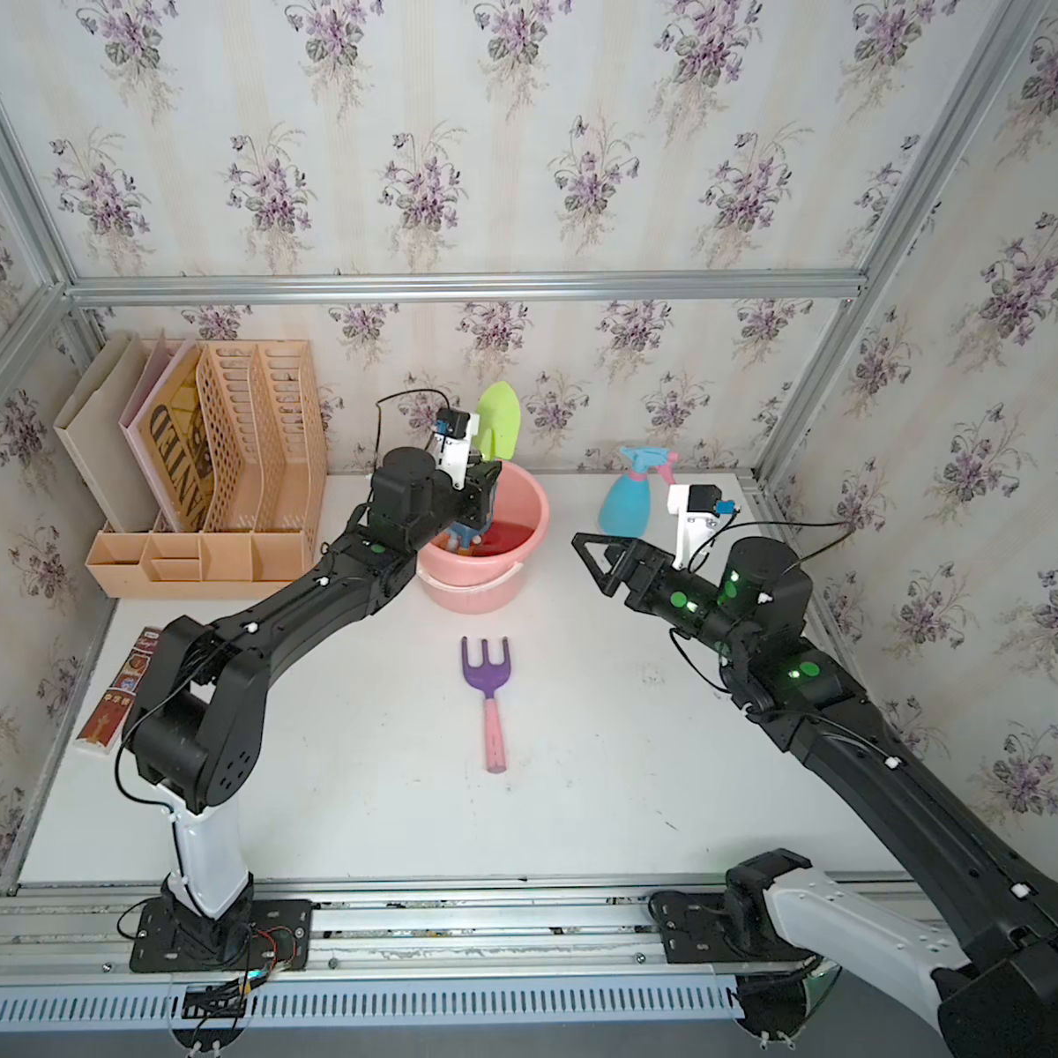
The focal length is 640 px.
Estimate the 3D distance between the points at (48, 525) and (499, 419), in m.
0.683
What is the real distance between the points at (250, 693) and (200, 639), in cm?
7.0
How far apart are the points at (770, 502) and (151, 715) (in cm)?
117.1
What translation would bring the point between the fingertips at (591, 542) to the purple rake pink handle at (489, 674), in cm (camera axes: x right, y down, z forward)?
-9.8, 19.9, 22.0
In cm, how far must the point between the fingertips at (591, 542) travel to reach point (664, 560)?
11.2
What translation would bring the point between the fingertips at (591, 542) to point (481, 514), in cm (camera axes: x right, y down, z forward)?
-12.2, -3.3, 3.8
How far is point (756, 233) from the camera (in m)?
0.940
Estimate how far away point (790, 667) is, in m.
0.551
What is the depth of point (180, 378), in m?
0.979
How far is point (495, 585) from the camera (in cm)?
89.0
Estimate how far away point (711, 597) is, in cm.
62.4
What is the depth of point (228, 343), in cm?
105.2
